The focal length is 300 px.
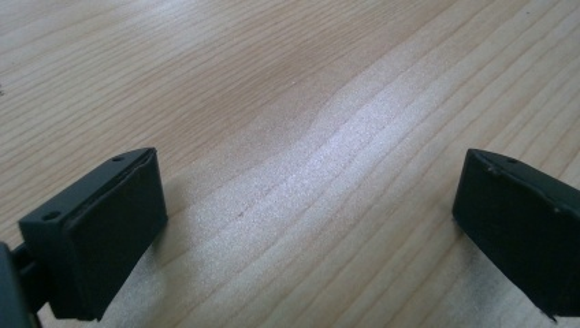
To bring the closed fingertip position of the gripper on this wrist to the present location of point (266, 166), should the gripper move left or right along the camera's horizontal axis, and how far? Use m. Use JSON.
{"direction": "left", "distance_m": 0.018}

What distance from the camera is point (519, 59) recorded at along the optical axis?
0.402ft

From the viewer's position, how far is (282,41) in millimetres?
124

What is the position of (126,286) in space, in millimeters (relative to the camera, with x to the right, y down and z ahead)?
(-48, 36, 87)

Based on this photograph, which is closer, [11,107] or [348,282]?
[348,282]

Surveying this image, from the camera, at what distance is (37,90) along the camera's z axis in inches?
4.45

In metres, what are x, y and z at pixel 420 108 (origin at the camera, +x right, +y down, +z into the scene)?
(0.049, -0.021, 0.112)

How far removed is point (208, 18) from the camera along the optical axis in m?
0.129

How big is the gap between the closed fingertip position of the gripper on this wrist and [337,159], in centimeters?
1.1

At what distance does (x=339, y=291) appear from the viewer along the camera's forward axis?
0.087m

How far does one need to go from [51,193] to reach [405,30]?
0.489 ft

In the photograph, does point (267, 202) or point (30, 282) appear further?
point (267, 202)

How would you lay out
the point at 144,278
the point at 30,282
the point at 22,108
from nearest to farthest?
the point at 30,282
the point at 144,278
the point at 22,108

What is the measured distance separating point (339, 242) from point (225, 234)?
36 millimetres

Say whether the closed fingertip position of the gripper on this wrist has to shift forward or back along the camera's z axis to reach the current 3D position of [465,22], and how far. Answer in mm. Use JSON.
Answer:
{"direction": "forward", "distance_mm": 19}

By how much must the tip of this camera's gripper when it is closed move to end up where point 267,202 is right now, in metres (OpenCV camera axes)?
(-0.017, 0.011, -0.014)

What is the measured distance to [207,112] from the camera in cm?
11.0

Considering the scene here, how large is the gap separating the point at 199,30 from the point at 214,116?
4.4 cm

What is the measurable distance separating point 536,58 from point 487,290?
0.100 meters

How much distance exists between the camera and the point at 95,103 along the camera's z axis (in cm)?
11.1

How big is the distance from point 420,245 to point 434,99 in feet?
0.187

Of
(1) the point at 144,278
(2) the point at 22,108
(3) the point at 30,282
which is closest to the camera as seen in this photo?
(3) the point at 30,282

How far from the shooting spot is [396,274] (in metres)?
0.089

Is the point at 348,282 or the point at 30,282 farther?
the point at 348,282

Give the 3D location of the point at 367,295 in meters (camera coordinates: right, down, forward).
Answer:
(0.023, 0.039, 0.087)

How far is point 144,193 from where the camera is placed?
0.246 ft
